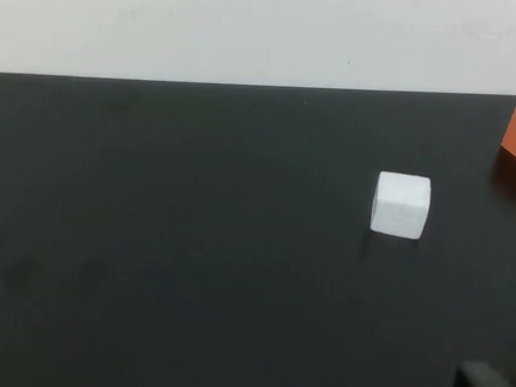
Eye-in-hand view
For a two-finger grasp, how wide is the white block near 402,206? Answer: 3.5 cm.
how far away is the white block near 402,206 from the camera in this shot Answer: 46.3 cm.
